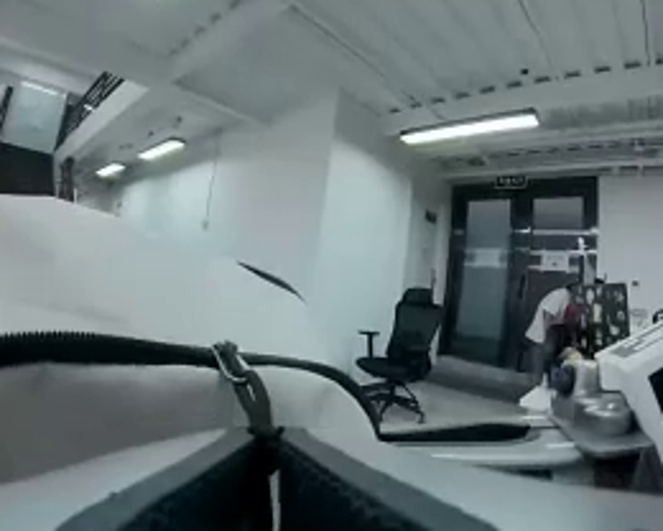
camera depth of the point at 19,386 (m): 0.09
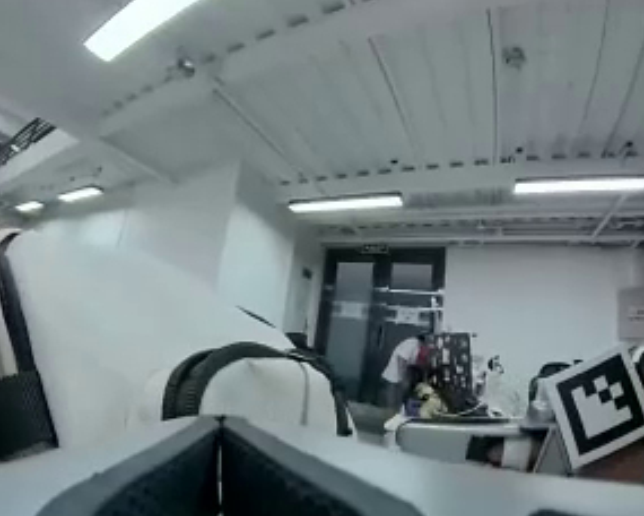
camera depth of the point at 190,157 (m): 3.57
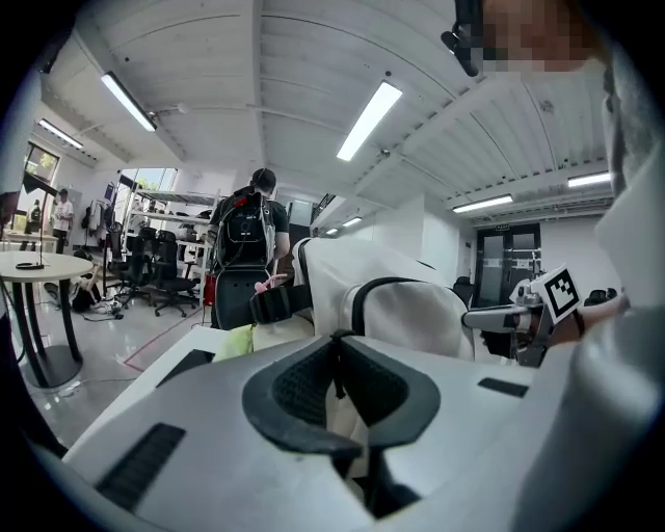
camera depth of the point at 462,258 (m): 3.41
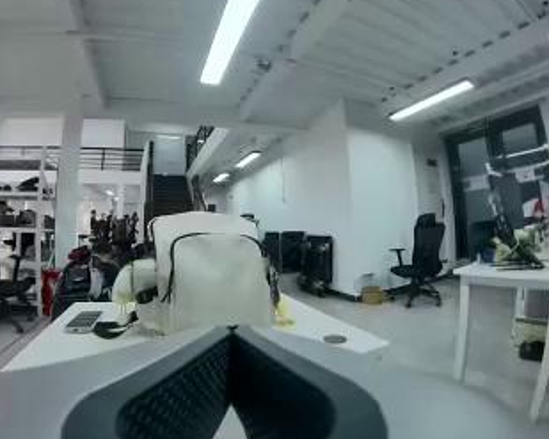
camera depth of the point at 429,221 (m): 3.45
